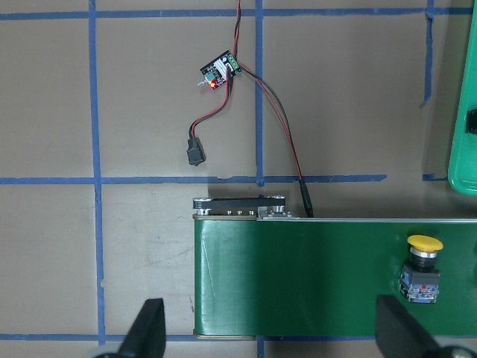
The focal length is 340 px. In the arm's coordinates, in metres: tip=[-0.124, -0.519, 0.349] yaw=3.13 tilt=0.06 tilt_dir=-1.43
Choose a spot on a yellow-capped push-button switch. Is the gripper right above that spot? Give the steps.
Yellow-capped push-button switch: at (425, 244)
Where the gripper would land: (252, 215)
Offset right in the image ≈ 0.210 m
Offset up in the image ≈ -0.035 m
Image right, in the arm's axes = (cos(yaw), sin(yaw)) = (cos(3.13), sin(3.13)) = (-1.000, 0.012)
Image up, in the arm's axes = (-sin(yaw), cos(yaw)) = (-0.012, -1.000)
Move = offset right × image right + offset up × image up = 0.210 × (-1.000, 0.012) + (-0.035) × (-0.012, -1.000) = (-0.210, 0.038) m
Target = tip + move = (-0.124, -0.519) + (-0.210, 0.038) = (-0.334, -0.481) m
Distance to move = √((-0.210)² + 0.038²) = 0.213 m
Lined up (within 0.02 m)? 0.213 ≥ 0.02, so no
